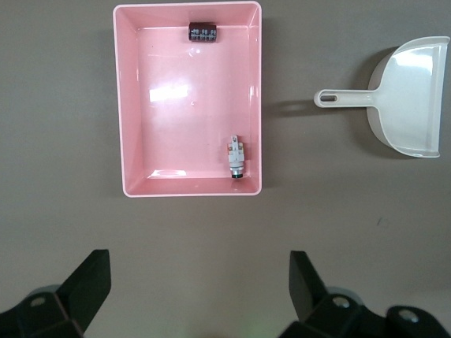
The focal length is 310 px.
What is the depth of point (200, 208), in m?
0.634
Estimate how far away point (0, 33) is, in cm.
58.5
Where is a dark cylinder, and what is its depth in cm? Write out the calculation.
Pixel: (203, 31)
Opposite edges: (188, 32), (216, 32)
Size in the image = 216 - 188 = 28 px
Physical size ~ 5.1 cm
Depth = focal length * physical size / size in the image = 310 * 5.1 / 28 = 56.5 cm
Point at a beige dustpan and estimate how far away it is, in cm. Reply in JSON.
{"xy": [406, 98], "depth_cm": 60.7}
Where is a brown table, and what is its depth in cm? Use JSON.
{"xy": [36, 102], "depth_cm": 60.2}
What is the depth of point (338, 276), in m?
0.656
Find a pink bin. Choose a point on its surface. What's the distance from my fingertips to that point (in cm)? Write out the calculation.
Where the fingertips would meet: pixel (200, 268), depth ~ 16.4 cm
Pink bin: pixel (187, 189), depth ~ 55.5 cm
Forward = object depth - fingertip depth = 55.5 - 16.4 = 39.1 cm
Right of the fingertips ~ -4.8 cm
Down from the fingertips ~ 0.4 cm
Straight-line distance = sqrt(forward**2 + right**2 + down**2) = sqrt(39.1**2 + (-4.8)**2 + 0.4**2) = 39.4 cm
